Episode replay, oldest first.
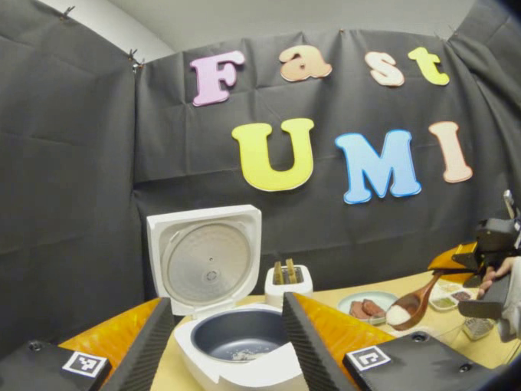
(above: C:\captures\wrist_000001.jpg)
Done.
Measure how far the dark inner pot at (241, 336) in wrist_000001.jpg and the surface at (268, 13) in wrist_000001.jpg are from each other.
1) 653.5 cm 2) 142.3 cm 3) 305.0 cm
3
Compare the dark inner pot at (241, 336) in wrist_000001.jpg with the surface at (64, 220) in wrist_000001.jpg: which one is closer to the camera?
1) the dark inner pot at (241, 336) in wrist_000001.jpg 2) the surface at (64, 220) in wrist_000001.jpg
1
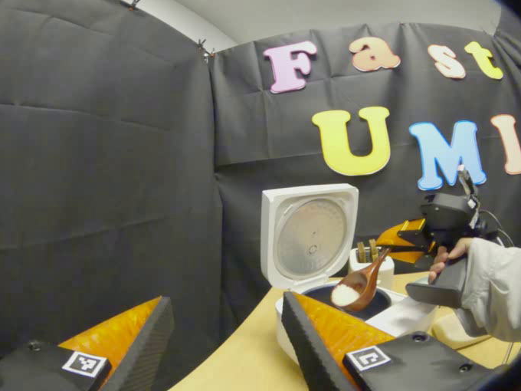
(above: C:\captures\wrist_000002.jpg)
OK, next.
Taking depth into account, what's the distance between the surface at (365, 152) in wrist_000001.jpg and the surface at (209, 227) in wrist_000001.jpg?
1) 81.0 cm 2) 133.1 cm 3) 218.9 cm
1
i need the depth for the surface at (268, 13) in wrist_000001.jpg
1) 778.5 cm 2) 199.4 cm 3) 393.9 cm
2
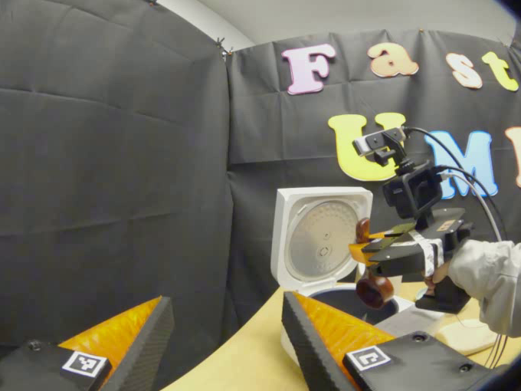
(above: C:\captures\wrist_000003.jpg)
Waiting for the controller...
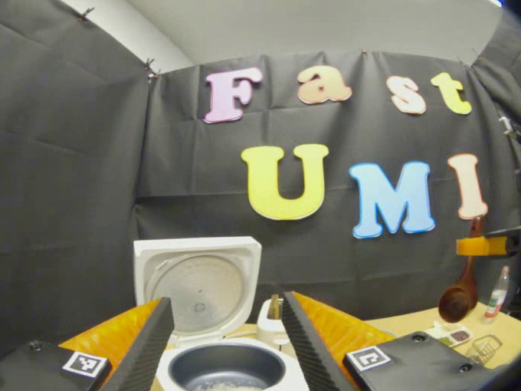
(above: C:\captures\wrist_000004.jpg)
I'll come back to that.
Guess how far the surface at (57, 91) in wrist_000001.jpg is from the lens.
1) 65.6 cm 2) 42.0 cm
1
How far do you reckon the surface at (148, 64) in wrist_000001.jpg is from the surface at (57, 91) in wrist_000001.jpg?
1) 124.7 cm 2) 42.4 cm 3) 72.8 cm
3
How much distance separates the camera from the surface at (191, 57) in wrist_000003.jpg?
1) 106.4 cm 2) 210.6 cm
1
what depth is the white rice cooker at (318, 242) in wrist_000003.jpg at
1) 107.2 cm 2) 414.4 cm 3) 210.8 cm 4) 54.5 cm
4
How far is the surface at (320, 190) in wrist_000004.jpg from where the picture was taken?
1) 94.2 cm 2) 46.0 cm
1
